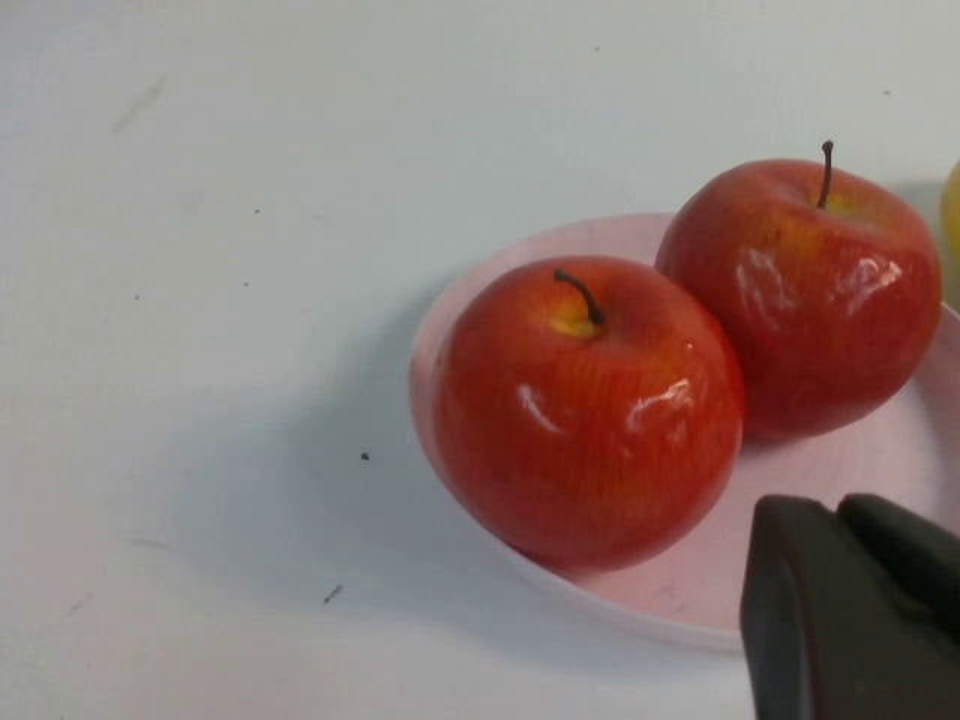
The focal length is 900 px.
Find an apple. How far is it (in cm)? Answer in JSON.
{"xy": [588, 398], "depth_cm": 20.2}
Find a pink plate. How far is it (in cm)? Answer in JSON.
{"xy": [897, 453], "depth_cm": 28.0}
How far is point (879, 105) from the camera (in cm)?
45.6
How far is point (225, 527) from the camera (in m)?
0.266
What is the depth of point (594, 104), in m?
0.462
